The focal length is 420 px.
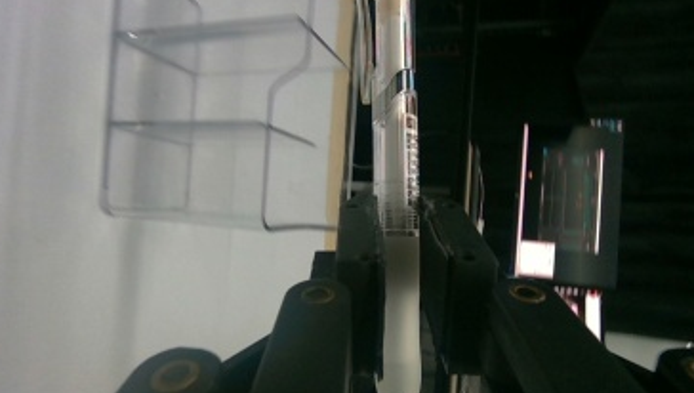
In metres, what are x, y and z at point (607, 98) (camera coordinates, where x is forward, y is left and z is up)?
(1.984, -1.273, 0.480)

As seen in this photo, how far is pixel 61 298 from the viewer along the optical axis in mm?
177

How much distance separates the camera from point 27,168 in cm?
16.3

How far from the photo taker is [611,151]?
158.1 cm

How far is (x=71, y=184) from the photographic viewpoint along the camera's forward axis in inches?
7.05

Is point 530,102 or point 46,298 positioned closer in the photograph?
point 46,298

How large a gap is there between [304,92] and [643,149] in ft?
6.941

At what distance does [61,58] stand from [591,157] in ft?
5.810

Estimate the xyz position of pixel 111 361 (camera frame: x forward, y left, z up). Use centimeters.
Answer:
(20.0, 11.3, -7.9)

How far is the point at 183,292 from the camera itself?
0.246 m

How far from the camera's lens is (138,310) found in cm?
21.5

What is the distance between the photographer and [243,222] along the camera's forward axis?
0.990ft

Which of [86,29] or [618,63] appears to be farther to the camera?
[618,63]

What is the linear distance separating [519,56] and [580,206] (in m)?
0.881

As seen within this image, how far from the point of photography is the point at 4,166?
0.155 meters

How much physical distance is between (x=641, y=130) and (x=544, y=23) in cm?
69.9

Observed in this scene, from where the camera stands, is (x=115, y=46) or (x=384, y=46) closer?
(x=384, y=46)

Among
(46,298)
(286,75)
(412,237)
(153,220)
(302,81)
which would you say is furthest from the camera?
(302,81)

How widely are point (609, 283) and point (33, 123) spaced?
1.776m

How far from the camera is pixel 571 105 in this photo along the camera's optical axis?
6.462ft

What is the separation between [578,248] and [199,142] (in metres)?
1.642

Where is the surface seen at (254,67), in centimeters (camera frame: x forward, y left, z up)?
(31.3, 6.8, 9.6)

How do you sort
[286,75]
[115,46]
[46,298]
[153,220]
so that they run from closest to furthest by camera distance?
1. [46,298]
2. [115,46]
3. [153,220]
4. [286,75]
